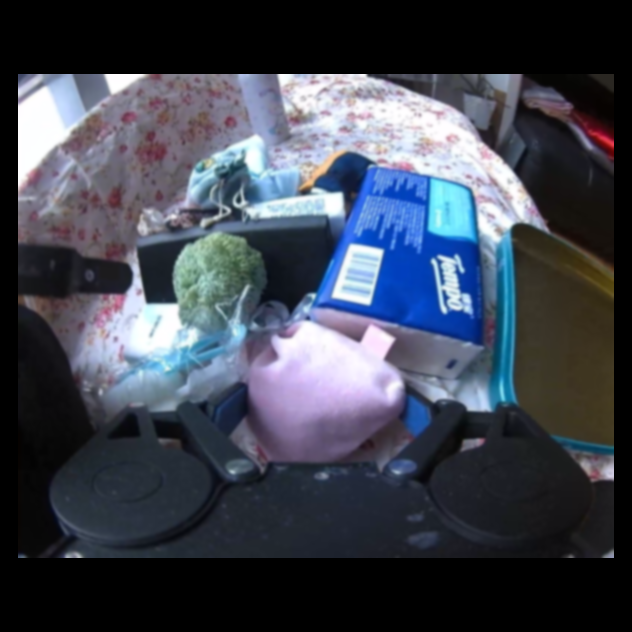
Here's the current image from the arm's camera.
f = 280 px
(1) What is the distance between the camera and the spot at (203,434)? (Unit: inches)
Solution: about 2.7 inches
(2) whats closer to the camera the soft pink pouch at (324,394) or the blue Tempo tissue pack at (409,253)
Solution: the soft pink pouch
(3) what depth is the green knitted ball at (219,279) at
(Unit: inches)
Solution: about 5.8 inches
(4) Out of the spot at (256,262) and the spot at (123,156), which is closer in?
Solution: the spot at (256,262)
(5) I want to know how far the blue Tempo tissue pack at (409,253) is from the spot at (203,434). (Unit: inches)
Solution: about 5.7 inches
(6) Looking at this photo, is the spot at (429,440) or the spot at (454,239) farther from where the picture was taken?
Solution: the spot at (454,239)
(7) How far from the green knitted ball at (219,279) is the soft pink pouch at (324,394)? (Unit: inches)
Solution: about 3.4 inches
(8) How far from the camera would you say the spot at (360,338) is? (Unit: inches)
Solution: about 6.4 inches
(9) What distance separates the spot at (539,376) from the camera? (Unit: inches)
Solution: about 6.7 inches
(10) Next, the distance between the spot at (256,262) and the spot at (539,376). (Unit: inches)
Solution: about 9.0 inches
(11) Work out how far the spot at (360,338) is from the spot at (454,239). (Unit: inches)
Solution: about 3.6 inches
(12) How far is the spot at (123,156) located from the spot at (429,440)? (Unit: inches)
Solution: about 17.3 inches
